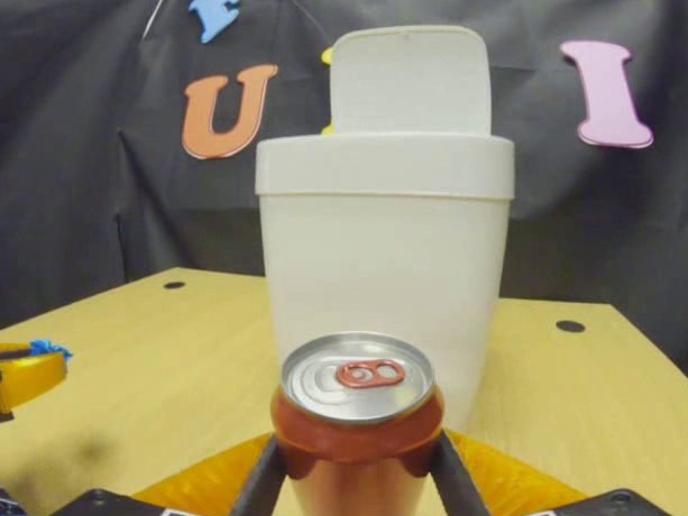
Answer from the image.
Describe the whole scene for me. A gripper with orange and black fingers holds a red drink can with a silver top, in front of a white bin on a light wooden table. Behind the table hangs a dark cloth decorated with colourful cut-out letters, including an orange U and a pink I. Part of a yellow object with a bit of blue on it shows at the left edge.
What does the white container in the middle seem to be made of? It seems to be made of plastic.
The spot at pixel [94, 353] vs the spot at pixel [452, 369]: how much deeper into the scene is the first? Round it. 19 cm
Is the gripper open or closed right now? The gripper is partly open, with its fingers held around an object.
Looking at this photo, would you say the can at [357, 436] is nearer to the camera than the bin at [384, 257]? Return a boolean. true
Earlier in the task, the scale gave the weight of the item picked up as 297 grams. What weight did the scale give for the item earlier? The scale gave a weight of 297 grams.
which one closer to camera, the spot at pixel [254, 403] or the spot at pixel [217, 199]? the spot at pixel [254, 403]
